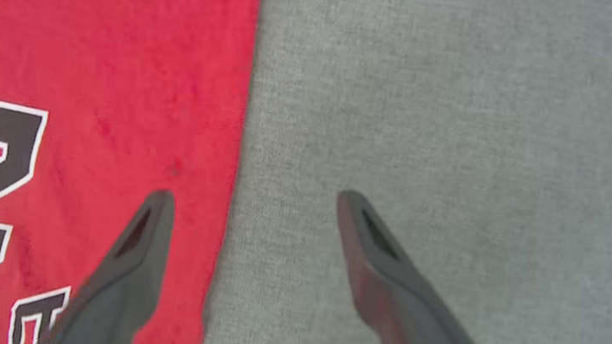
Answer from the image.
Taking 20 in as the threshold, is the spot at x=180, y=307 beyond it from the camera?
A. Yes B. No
B
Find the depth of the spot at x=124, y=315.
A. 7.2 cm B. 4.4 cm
A
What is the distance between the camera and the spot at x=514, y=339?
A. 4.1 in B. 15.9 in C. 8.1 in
C
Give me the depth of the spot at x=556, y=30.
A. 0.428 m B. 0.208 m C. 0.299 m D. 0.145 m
B
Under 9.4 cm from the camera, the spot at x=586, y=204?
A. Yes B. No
B
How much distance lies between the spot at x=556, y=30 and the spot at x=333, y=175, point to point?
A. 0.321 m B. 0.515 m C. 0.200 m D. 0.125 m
D
